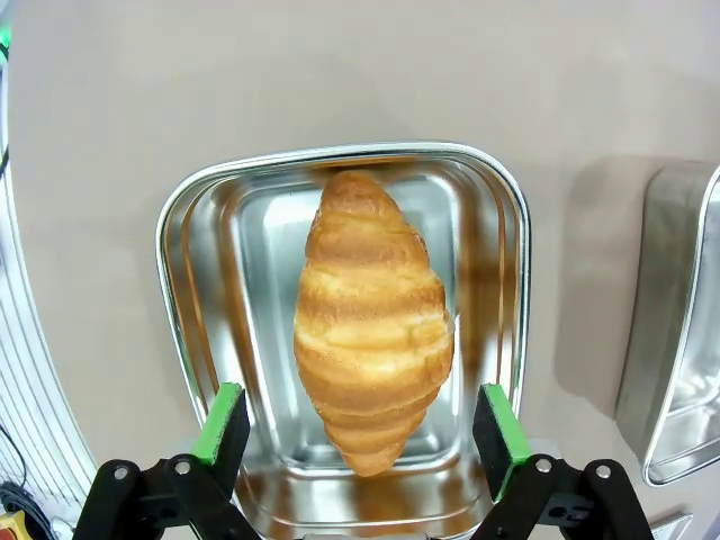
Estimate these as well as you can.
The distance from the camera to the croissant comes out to 14.8 cm.
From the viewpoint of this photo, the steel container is 14.5 cm away.
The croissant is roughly 6.3 cm across.
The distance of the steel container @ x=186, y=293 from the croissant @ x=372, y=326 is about 7.2 cm.
